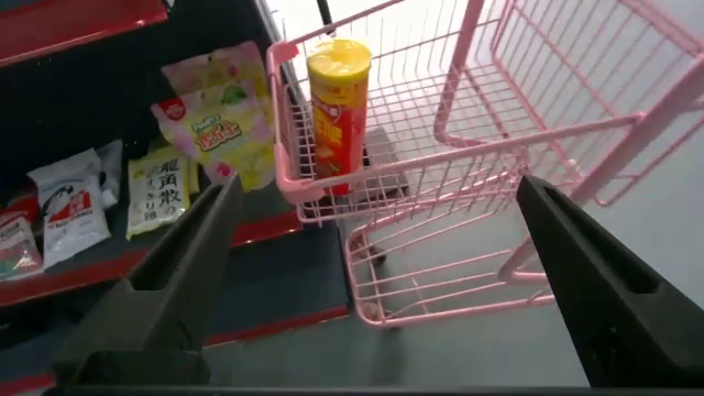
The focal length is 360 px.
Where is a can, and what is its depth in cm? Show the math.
Position in the image: (338, 110)
Opposite edges: (312, 107), (366, 107)
Span in the image = 366 - 312 = 54 px
Actual span ~ 6.1 cm
Distance = focal length * actual span / span in the image = 360 * 6.1 / 54 = 40.7 cm
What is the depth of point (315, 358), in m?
0.994
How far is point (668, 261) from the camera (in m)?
0.998
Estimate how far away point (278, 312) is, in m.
0.955
